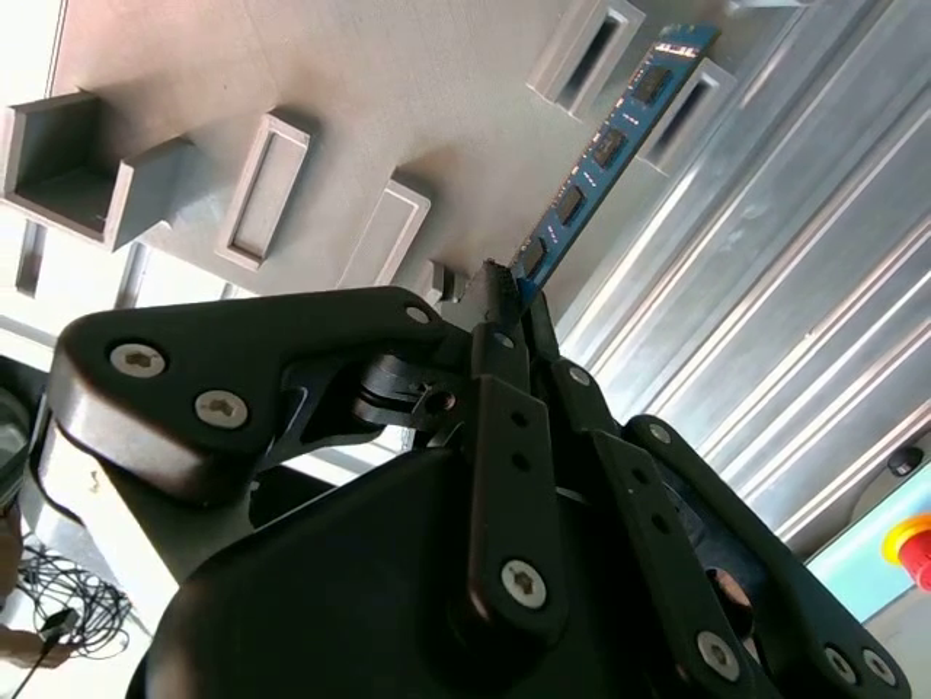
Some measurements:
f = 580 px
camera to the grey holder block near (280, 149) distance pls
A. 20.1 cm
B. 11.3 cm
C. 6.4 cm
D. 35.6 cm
A
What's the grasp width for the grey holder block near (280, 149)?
1.8 cm
